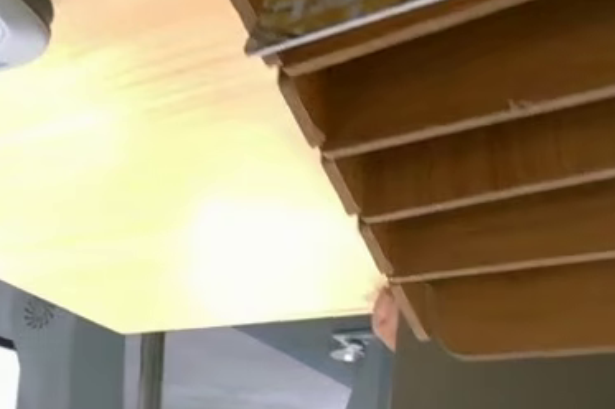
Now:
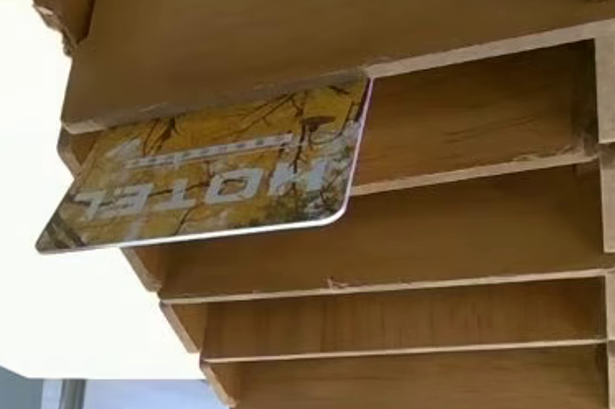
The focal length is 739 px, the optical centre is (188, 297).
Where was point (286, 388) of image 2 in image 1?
[446, 247]
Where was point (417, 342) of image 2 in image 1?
[602, 165]
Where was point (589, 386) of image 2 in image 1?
out of view
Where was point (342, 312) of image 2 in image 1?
[512, 150]
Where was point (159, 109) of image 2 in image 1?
out of view
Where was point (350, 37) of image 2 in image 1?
out of view
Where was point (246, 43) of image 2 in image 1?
out of view
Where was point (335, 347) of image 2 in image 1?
[509, 184]
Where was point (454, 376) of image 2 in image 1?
out of view
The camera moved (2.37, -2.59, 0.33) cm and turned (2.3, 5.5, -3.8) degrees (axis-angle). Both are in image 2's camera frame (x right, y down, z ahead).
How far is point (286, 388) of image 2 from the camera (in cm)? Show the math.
In image 1: (446, 247)
Lens distortion: small
Corrected for the turn = (446, 247) rotated by (-2.3, -5.5, 3.8) degrees = (370, 292)
Disparity in y = 292 - 388 = -96 px
Pixels from centre = 292 - 297 = -5 px
Depth = (focal length * move down - pixels from centre * move ahead) / disparity = (739 * (-2.59) - (-5) * 0.33) / (-96) = (-1914.01 - (-1.65)) / (-96) = -1912.36 / (-96) = 19.9 cm
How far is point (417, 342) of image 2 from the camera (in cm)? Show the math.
In image 1: (602, 165)
Lens distortion: small
Corrected for the turn = (602, 165) rotated by (-2.3, -5.5, 3.8) degrees = (518, 225)
Disparity in y = 225 - 342 = -117 px
Pixels from centre = 225 - 297 = -72 px
Depth = (focal length * move down - pixels from centre * move ahead) / disparity = (739 * (-2.59) - (-72) * 0.33) / (-117) = (-1914.01 - (-23.76)) / (-117) = -1890.25 / (-117) = 16.2 cm
